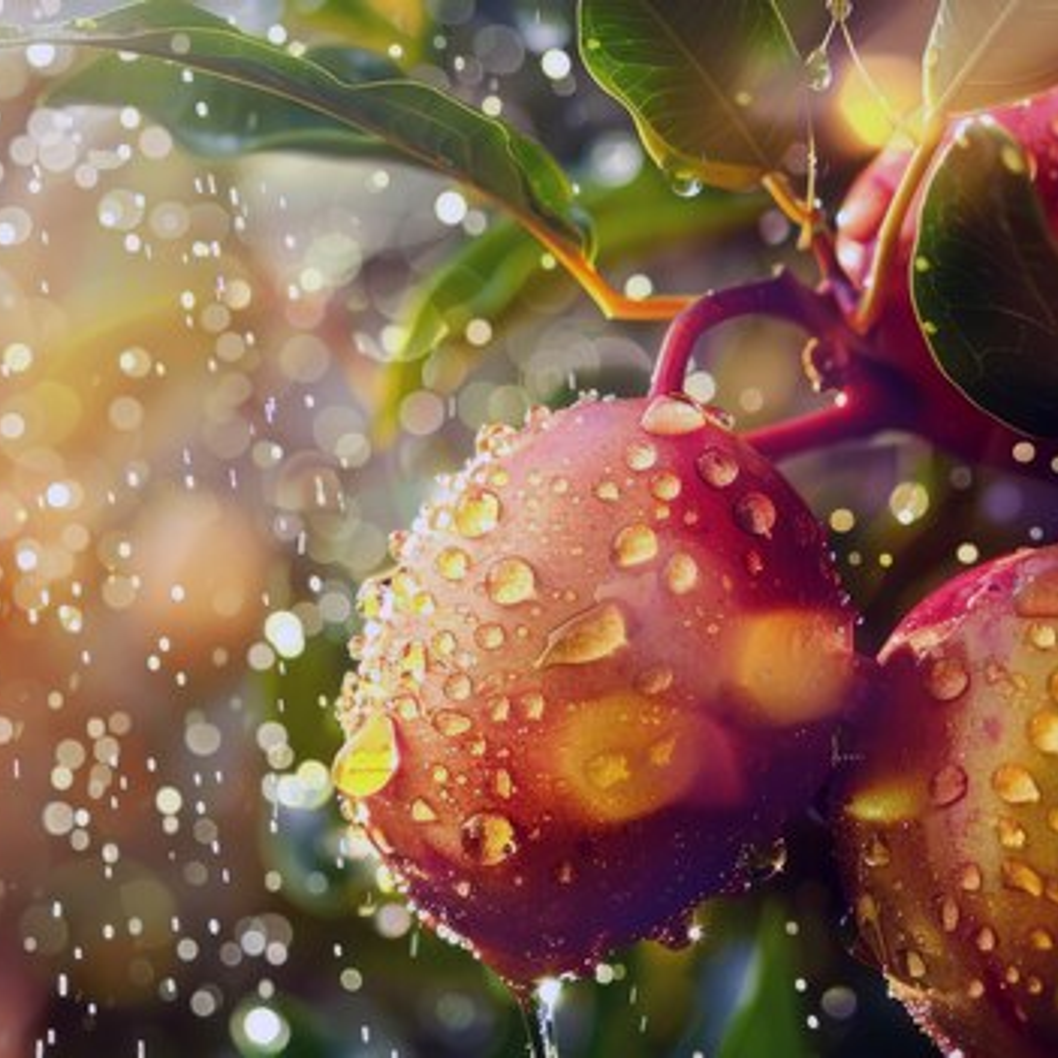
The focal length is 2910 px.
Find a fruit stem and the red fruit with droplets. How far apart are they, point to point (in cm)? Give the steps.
Fruit stem: pixel (896, 221), depth ≈ 35.5 cm
Red fruit with droplets: pixel (592, 682), depth ≈ 33.6 cm
Gap across the image ≈ 6.8 cm
Depth gap = 35.5 - 33.6 = 1.9 cm
Straight-line distance = √(gap across the image² + depth gap²) = √(6.8² + 1.9²) = 7.1 cm
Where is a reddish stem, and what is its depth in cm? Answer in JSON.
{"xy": [730, 308], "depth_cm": 35.8}
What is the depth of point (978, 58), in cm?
34.5
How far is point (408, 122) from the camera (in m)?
0.391
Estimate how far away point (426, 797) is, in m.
0.346
